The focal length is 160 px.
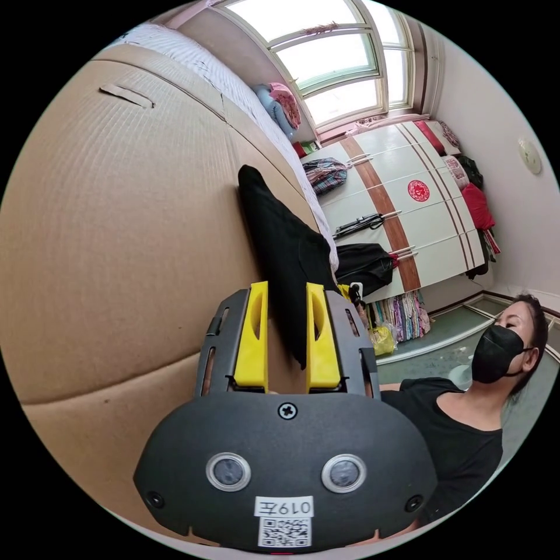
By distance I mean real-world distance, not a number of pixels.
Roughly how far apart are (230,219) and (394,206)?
296.3 centimetres

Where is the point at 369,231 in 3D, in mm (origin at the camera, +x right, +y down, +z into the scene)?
(1428, -863, 2417)

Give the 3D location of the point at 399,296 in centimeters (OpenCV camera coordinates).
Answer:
(196.6, 20.8, 235.2)

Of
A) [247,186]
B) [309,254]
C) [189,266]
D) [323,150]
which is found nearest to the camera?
[189,266]

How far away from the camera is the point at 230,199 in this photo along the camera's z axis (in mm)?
289

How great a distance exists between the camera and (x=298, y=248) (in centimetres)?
39.9

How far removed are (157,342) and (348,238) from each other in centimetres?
287.9

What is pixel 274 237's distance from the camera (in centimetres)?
28.6

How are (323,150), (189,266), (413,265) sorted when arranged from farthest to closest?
(323,150)
(413,265)
(189,266)

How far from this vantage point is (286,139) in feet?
5.656

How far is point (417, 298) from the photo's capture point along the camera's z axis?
2.270 meters

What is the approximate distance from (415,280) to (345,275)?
120.0 cm

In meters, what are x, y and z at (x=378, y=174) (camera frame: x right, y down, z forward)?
(1.709, -1.948, 2.249)

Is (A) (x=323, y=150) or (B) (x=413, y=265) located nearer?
(B) (x=413, y=265)

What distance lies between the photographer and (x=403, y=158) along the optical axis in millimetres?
1966

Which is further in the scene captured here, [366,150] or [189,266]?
[366,150]

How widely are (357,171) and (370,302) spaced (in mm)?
2366

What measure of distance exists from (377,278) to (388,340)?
1004 mm

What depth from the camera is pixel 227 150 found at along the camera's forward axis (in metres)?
0.326

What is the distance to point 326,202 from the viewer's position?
2712 millimetres

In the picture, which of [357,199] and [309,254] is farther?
[357,199]

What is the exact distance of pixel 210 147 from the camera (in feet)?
0.878

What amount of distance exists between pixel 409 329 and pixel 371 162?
3081 mm
